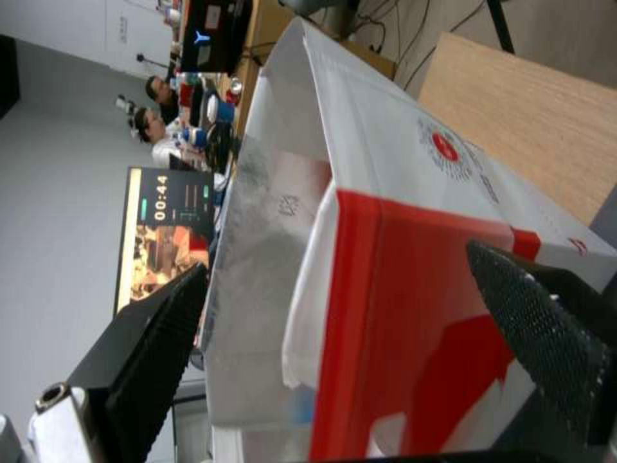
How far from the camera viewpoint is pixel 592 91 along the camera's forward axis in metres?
0.316

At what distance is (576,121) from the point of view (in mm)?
325

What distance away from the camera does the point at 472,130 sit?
0.427 meters

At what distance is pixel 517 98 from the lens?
0.378 metres

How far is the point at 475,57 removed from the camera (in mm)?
431

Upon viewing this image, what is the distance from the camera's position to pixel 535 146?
357 millimetres

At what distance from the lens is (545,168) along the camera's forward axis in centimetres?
34.6

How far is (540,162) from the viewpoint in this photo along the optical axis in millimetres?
351

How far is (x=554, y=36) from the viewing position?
1.033 metres
